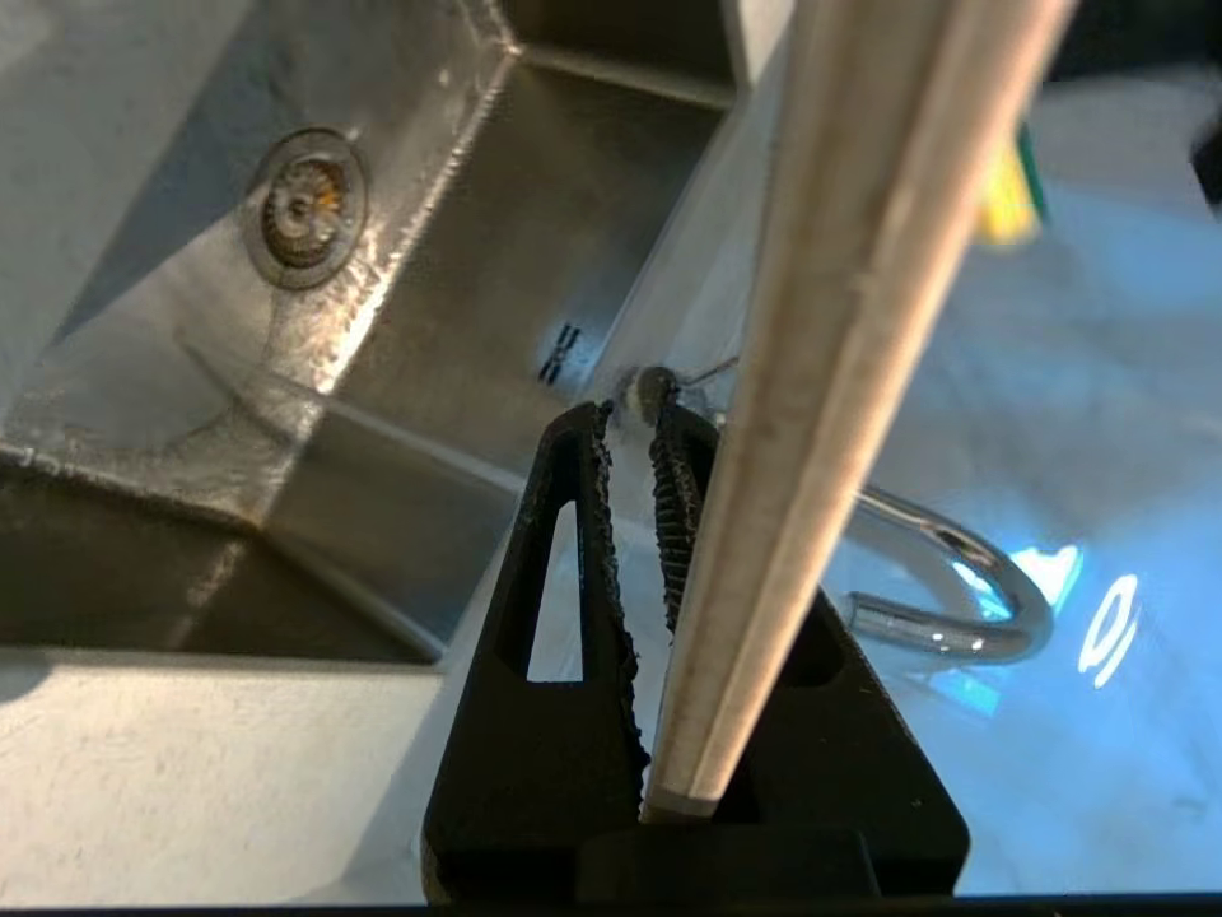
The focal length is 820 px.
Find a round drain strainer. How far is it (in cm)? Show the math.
Location: (307, 192)
Opposite edges: (276, 284), (335, 132)
Apparent size = sqrt((335 - 276)^2 + (284 - 132)^2) = 163 px
Physical size: about 11.1 cm
Distance from the camera = focal length * physical size / apparent size = 820 * 11.1 / 163 = 55.8 cm
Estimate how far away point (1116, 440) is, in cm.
60.3
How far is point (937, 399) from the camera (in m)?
0.639
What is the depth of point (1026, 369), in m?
0.632
